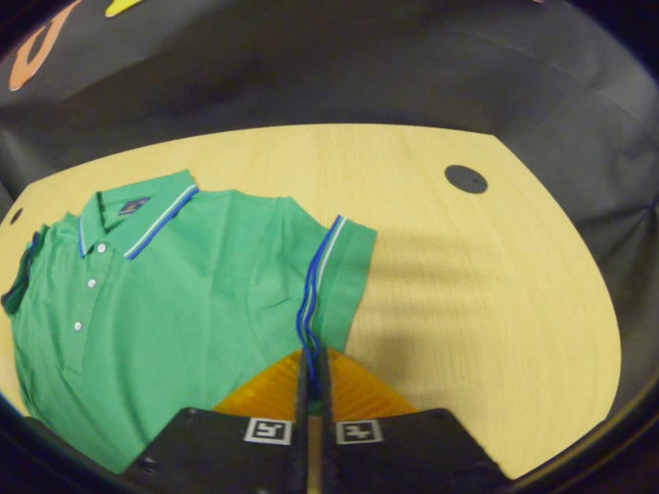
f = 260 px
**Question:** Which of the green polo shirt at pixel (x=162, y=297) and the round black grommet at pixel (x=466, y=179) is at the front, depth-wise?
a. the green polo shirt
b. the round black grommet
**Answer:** a

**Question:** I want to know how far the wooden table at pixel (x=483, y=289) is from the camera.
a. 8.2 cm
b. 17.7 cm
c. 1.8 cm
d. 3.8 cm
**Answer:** b

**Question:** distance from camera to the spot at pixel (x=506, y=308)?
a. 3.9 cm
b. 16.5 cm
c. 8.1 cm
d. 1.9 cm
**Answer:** b

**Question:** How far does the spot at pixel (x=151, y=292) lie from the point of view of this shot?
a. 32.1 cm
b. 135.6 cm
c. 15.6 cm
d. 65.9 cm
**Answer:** c

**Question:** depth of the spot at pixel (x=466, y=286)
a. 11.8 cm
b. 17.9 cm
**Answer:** b

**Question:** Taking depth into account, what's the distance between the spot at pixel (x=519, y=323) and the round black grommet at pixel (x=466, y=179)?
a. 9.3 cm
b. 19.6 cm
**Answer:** b

